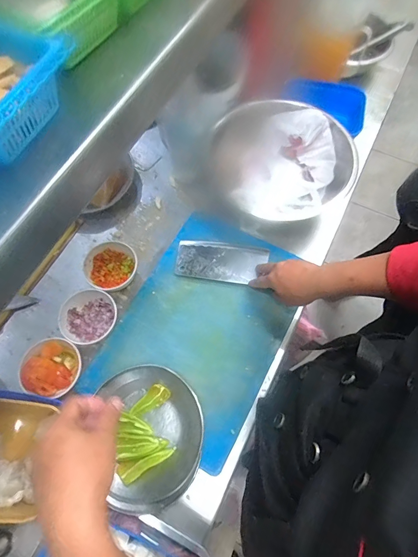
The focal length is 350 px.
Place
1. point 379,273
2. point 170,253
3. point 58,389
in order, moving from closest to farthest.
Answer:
point 379,273
point 58,389
point 170,253

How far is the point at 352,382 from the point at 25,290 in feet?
2.15

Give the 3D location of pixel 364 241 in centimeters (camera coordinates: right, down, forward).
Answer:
(76.6, -18.3, 171.2)

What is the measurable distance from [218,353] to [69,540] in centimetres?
41.0

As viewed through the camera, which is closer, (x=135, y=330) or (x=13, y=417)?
(x=13, y=417)

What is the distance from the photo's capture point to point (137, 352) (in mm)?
657

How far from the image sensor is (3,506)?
51.5cm

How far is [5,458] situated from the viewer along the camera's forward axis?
0.55 m

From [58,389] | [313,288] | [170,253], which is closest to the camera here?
[313,288]

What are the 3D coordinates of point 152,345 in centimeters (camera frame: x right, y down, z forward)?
(-10.9, 12.8, 66.5)

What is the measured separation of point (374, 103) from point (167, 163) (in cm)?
58.6

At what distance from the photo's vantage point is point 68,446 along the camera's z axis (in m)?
0.32

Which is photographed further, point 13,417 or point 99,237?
point 99,237

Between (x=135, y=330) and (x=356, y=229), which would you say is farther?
(x=356, y=229)

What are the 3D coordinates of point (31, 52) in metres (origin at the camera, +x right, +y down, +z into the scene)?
(-0.151, -0.193, 0.296)

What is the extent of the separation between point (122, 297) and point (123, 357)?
5.10 inches

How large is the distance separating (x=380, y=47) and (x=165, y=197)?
71.5 cm

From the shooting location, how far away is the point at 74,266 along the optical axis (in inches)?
29.90

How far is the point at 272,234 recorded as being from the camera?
30.78 inches

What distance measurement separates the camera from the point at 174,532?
53.5 centimetres

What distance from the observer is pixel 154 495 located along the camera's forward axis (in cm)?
55.4

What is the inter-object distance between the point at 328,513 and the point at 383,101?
1.04 metres

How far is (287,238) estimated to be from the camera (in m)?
0.78
